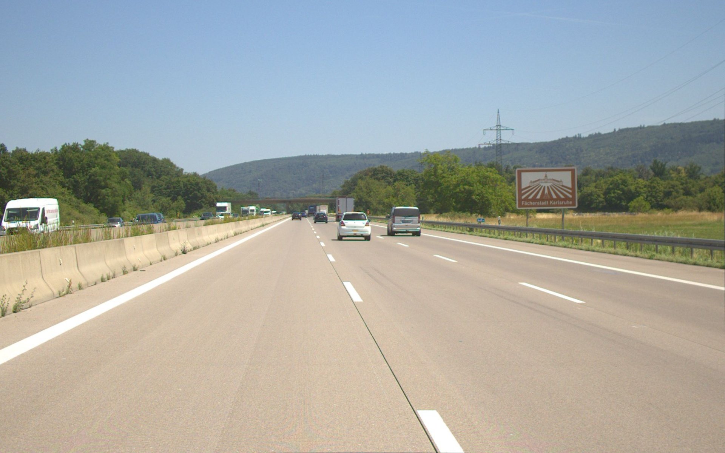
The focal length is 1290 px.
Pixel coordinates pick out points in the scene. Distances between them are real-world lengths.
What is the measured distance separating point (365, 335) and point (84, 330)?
11.7 feet

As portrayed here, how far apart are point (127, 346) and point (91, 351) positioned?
1.73 ft

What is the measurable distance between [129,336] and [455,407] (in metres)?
6.49

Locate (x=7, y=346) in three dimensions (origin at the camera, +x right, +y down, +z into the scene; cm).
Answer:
(-393, 138, 1441)

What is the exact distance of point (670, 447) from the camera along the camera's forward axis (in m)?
8.57

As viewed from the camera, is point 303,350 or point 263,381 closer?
point 263,381

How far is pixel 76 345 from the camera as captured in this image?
14.5 meters

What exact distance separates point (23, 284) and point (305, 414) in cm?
1099

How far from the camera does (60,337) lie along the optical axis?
15.4 metres

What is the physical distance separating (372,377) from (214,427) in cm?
297

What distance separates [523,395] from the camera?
10837 mm

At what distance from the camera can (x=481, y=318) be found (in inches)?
733

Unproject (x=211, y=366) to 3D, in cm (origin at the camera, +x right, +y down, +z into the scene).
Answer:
(-146, 141, 1272)

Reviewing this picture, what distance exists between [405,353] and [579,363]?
1.93 metres

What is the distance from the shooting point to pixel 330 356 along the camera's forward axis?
13.7 m

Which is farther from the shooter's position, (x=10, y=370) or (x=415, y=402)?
(x=10, y=370)

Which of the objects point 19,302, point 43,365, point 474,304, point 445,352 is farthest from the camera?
point 474,304

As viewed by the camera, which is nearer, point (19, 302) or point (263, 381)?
point (263, 381)

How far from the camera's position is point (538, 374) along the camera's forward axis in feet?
40.4

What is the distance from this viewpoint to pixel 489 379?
11827 millimetres

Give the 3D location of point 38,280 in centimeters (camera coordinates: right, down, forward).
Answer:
(-513, 93, 2067)

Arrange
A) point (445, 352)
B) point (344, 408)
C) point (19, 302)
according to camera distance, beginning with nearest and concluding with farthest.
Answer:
point (344, 408)
point (445, 352)
point (19, 302)

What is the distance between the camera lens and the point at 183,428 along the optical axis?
9.24 metres
